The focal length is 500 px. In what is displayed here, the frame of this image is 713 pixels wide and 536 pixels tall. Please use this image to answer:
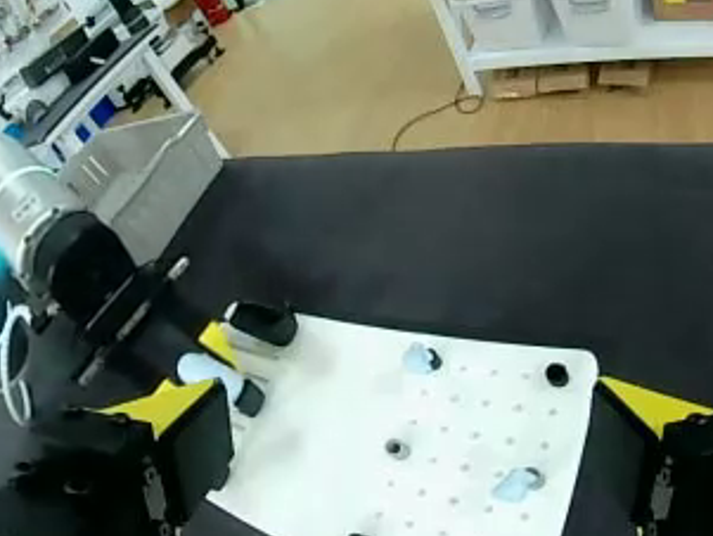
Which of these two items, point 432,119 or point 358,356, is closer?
point 358,356

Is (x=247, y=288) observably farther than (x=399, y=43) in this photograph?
No

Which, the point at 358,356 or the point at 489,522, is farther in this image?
the point at 358,356

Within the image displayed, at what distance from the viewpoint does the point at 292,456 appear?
31.2cm

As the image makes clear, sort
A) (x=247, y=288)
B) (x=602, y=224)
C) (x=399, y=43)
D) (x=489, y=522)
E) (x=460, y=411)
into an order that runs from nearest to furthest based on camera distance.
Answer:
(x=489, y=522) < (x=460, y=411) < (x=602, y=224) < (x=247, y=288) < (x=399, y=43)

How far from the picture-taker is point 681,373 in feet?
0.752

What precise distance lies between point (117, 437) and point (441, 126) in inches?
69.96

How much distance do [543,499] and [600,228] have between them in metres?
0.184

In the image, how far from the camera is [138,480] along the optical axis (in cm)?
7.1

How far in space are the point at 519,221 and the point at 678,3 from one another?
4.709 feet

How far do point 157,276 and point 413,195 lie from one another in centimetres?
22.0

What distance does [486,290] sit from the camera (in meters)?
0.328

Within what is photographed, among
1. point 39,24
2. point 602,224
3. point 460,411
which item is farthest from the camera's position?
point 39,24

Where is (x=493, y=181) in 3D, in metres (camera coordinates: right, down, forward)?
(0.109, -0.068, 0.384)

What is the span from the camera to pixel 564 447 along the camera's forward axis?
23.6cm

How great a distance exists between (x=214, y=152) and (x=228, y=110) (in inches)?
92.19

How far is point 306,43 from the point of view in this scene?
9.264 feet

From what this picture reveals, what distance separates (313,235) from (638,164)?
0.280 metres

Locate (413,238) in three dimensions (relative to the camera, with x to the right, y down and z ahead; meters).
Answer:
(0.044, -0.023, 0.389)

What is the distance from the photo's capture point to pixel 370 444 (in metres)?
0.292

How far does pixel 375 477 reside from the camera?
278 millimetres

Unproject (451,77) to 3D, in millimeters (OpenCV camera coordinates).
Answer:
(372, -768, 1894)

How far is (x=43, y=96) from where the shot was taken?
5.934 ft
